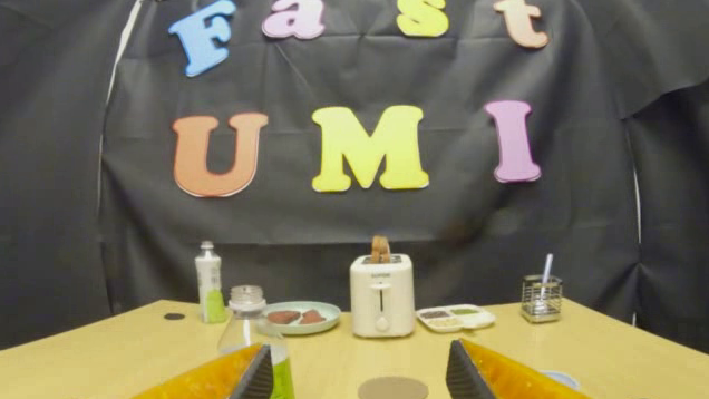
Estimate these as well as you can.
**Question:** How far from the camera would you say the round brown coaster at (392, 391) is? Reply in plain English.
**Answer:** From the lens, the round brown coaster at (392, 391) is about 40.6 cm away.

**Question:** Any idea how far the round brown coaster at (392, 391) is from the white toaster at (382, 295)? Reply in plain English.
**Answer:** The 3D distance between the round brown coaster at (392, 391) and the white toaster at (382, 295) comes to 24.6 cm.

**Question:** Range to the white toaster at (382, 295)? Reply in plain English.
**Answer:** Measured from the camera, the white toaster at (382, 295) is 63.6 cm away.

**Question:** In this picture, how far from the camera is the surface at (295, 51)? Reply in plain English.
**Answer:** The surface at (295, 51) appears at a camera distance of 107.9 cm.

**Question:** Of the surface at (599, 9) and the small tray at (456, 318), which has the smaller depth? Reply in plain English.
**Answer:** Out of the surface at (599, 9) and the small tray at (456, 318), closest to the camera is the small tray at (456, 318).

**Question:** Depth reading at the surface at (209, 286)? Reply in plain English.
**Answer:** In this image, the depth of the surface at (209, 286) is roughly 72.2 cm.

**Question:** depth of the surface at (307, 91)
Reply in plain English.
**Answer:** Relative to the camera, the surface at (307, 91) sits at a depth of 106.9 cm.

